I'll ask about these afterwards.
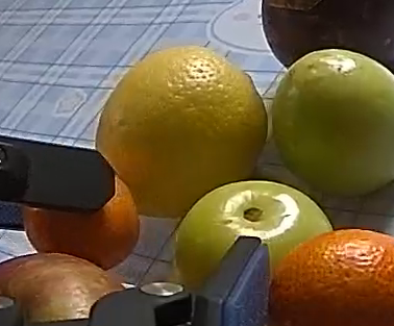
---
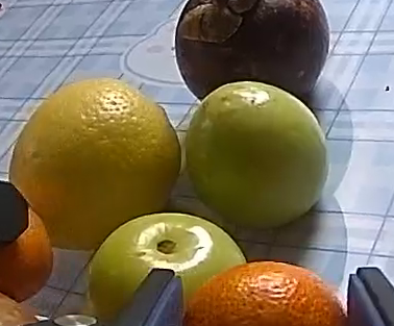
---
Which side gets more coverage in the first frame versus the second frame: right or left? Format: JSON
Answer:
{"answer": "left"}
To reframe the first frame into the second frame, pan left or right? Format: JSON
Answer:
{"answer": "right"}
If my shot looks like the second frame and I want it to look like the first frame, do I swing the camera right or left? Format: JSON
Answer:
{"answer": "left"}
